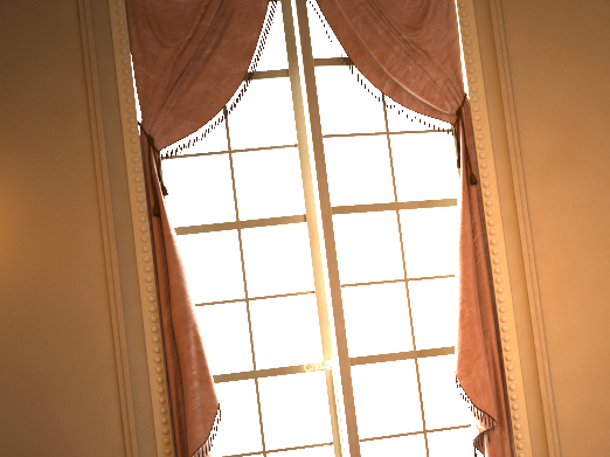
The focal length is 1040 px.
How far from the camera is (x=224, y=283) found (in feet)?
14.3

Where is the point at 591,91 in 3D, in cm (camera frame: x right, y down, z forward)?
(113, -54, 406)

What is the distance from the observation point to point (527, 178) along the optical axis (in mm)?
4089

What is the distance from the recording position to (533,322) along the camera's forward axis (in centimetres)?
398

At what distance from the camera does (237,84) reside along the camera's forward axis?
4283 mm

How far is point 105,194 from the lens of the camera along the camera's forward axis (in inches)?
161

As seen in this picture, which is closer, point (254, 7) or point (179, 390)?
point (179, 390)

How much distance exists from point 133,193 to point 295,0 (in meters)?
1.05

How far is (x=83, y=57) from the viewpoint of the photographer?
13.8ft

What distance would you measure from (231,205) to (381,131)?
2.27 ft

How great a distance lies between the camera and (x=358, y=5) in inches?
170

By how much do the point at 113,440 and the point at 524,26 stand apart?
2270 mm

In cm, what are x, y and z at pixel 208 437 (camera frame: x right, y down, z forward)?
(-36, 77, 384)

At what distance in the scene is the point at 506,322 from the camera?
4020 millimetres

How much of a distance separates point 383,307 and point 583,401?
897 millimetres

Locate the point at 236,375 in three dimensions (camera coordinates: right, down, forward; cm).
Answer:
(-28, 60, 426)

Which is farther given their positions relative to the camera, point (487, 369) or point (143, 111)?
point (143, 111)

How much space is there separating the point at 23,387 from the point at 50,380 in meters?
0.09

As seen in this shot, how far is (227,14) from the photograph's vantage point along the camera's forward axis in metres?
4.29

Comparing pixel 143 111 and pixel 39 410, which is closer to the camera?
pixel 39 410

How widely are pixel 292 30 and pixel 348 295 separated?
115 centimetres
